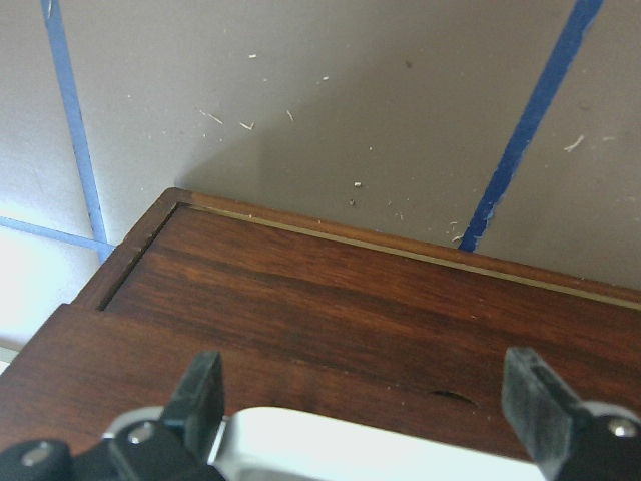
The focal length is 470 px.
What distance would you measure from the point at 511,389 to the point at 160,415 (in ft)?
0.313

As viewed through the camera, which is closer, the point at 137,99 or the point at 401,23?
the point at 401,23

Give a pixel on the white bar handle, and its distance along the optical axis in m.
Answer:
(332, 441), 0.179 m

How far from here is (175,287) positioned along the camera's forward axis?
0.756ft

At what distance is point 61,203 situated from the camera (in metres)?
0.318

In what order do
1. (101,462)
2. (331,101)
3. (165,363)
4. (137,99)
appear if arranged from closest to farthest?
(101,462), (165,363), (331,101), (137,99)

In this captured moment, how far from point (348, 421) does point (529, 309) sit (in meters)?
0.124

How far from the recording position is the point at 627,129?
0.699ft

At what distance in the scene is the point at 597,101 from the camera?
0.208 metres

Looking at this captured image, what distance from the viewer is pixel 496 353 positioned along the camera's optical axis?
227 millimetres

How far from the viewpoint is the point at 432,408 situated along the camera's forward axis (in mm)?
188

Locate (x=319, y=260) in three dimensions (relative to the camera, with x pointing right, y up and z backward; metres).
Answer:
(-0.005, -0.011, -0.256)

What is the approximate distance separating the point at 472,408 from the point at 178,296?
142mm

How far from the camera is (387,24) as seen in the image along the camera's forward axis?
0.672 feet

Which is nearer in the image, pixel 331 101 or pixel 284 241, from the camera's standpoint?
pixel 331 101

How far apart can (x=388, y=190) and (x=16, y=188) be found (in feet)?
0.827

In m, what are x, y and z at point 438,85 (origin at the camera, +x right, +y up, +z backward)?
(0.051, 0.071, -0.217)

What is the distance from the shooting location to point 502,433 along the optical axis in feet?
0.597
